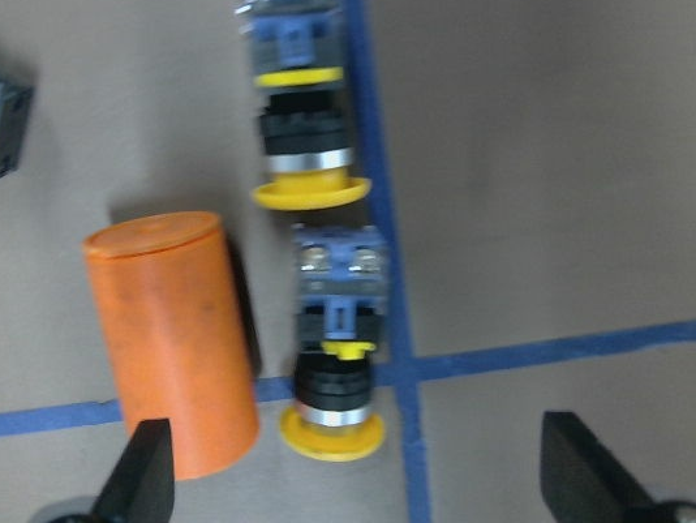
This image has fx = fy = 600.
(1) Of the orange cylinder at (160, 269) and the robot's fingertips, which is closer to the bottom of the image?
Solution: the robot's fingertips
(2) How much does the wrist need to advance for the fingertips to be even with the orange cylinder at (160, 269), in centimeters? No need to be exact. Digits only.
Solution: 3
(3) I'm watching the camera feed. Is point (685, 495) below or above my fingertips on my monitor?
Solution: below
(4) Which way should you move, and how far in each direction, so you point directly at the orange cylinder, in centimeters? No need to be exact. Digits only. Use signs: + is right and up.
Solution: -6, +4
